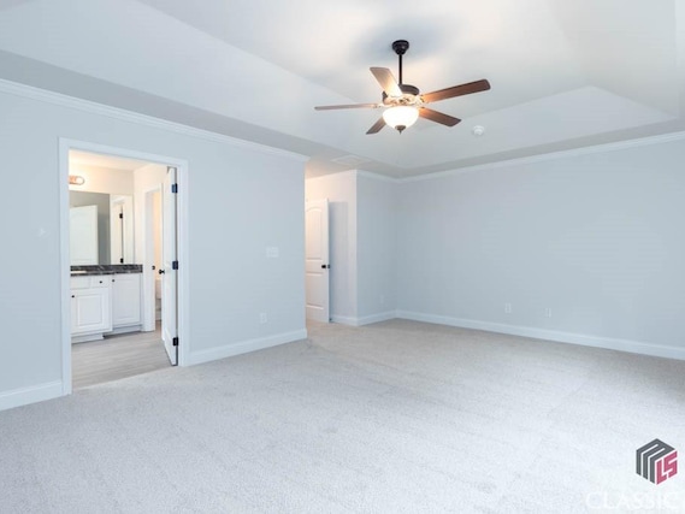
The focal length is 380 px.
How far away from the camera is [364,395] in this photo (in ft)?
10.4

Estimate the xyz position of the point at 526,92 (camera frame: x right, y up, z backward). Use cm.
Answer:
(191, 170, -389)

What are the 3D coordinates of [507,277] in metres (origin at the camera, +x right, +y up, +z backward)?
(2.40, -0.30, -5.47)

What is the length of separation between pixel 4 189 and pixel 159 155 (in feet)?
4.09

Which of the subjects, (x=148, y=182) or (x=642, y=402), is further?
(x=148, y=182)

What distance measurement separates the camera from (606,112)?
3912 mm

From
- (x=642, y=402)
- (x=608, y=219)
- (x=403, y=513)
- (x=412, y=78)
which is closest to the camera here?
(x=403, y=513)

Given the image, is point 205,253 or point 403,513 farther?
point 205,253

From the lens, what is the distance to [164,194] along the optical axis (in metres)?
4.35

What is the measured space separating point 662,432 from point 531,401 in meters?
0.81

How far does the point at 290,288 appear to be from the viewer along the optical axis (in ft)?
16.6

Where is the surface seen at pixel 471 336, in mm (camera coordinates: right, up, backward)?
(1799, -1108, -5269)

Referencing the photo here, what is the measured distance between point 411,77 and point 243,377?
129 inches

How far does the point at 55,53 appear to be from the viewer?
8.67ft

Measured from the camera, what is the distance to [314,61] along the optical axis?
3327 mm

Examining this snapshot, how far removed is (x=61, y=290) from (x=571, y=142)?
5479 mm

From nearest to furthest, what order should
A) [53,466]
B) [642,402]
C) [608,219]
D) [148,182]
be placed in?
[53,466], [642,402], [608,219], [148,182]

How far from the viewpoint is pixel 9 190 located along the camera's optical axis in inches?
117

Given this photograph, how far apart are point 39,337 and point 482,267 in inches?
208

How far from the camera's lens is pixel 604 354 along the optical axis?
4.31m

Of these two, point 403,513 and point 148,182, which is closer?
point 403,513

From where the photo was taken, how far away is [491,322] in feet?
18.4

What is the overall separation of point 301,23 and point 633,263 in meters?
4.45
